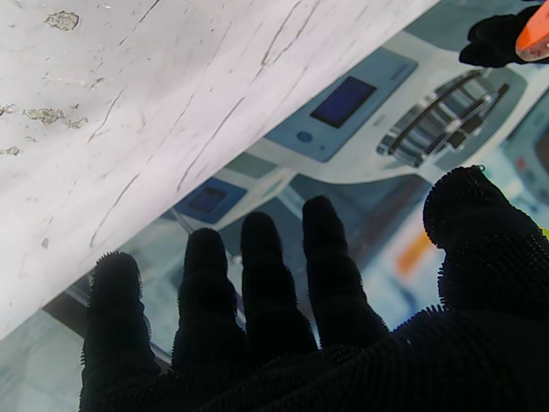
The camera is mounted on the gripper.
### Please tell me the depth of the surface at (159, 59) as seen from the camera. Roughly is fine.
5 inches

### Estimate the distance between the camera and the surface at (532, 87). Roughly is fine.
23 inches

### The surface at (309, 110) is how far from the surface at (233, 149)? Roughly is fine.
14 inches

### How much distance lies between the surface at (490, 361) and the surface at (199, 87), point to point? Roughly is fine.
7 inches

